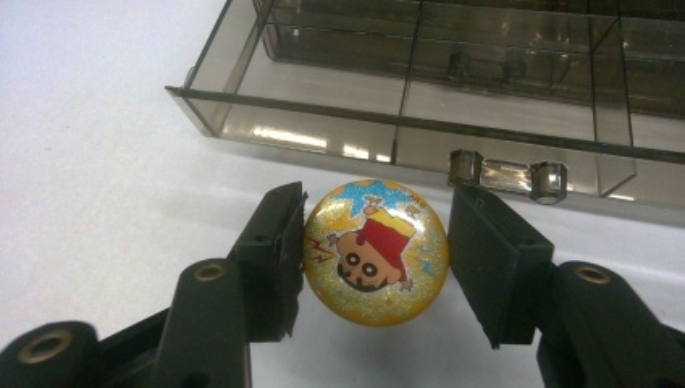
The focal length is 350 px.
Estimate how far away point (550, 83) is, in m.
0.168
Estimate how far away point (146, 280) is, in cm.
14.8
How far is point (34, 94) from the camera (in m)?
0.205
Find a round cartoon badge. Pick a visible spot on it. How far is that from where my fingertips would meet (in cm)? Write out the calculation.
Where the fingertips would meet: pixel (369, 214), depth ≈ 11.2 cm
Round cartoon badge: pixel (377, 256), depth ≈ 8.5 cm
Forward = object depth - fingertip depth = 8.5 - 11.2 = -2.7 cm
Right of the fingertips ≈ 0.0 cm
Down from the fingertips ≈ 0.9 cm
Distance = sqrt(forward^2 + right^2 + down^2) = sqrt((-2.7)^2 + 0.0^2 + 0.9^2) = 2.8 cm
